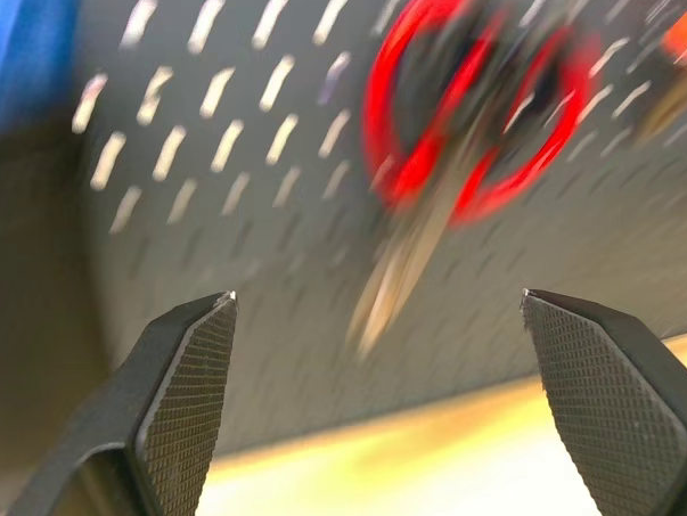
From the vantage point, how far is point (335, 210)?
201mm

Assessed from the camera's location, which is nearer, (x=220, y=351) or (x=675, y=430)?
(x=675, y=430)

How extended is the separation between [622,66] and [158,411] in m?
0.234

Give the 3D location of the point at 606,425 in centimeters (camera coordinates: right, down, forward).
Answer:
(4.4, 2.8, 7.3)

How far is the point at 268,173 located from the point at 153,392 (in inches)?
5.14

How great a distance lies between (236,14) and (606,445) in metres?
0.156

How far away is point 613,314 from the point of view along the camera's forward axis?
0.259 ft

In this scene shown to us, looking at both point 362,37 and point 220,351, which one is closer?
point 220,351

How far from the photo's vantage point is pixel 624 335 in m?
0.074

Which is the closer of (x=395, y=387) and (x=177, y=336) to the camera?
(x=177, y=336)

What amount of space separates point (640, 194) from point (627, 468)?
255 mm

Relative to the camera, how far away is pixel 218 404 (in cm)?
9.0

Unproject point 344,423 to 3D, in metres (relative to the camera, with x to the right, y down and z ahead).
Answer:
(0.001, 0.119, 0.322)

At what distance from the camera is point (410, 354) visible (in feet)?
0.968

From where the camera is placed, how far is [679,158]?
26.1cm

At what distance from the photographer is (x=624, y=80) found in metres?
0.208

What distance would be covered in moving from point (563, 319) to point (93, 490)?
8.4 cm

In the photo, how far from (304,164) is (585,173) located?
0.158 metres

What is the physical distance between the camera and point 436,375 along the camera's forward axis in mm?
319

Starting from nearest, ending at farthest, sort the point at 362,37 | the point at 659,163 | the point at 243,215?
the point at 362,37 < the point at 243,215 < the point at 659,163

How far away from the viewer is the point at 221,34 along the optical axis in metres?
0.150

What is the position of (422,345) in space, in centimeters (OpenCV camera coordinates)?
(5.1, 5.7, 29.2)

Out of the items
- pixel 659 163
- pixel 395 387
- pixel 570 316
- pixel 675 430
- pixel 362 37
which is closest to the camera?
pixel 675 430
